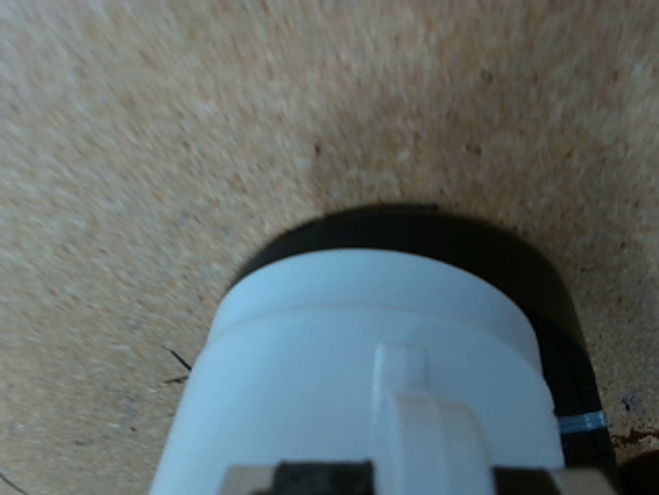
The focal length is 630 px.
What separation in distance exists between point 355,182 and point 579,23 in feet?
0.220

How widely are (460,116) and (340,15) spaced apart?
0.039m

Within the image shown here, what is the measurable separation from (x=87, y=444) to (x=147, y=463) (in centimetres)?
2.8

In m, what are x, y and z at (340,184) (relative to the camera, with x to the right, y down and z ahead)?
(0.000, -0.017, 0.175)

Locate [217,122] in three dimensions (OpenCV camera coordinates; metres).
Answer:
(-0.032, -0.032, 0.162)

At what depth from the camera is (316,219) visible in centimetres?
18.4

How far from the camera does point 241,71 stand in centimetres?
15.2

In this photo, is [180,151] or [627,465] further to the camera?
[627,465]

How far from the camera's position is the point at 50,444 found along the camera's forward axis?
0.941 ft

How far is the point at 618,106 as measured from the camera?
0.507 feet

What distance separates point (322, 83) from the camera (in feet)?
0.503

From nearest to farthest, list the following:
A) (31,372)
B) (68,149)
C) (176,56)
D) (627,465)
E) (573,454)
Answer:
(176,56) → (68,149) → (573,454) → (31,372) → (627,465)

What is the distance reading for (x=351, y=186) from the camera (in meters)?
0.175

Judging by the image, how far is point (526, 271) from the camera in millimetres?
173

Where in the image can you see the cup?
(371, 351)

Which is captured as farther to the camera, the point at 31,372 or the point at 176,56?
the point at 31,372

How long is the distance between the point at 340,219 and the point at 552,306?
6.3 cm

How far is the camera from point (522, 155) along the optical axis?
0.166 meters
